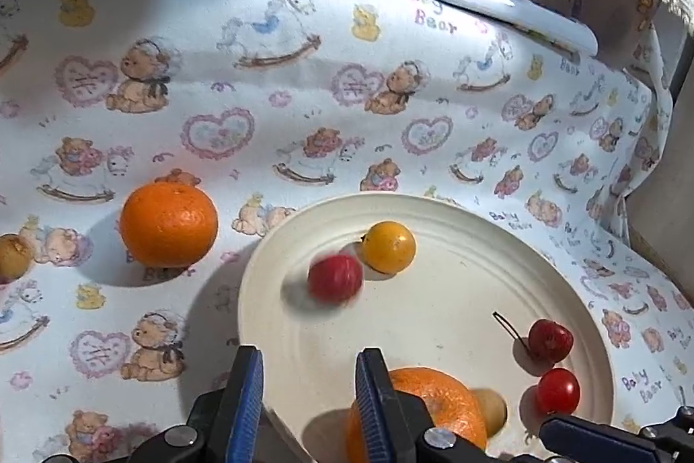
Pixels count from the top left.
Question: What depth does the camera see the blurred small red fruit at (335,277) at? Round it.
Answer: 0.19 m

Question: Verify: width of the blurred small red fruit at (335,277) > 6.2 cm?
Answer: no

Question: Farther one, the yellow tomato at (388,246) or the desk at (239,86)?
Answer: the yellow tomato

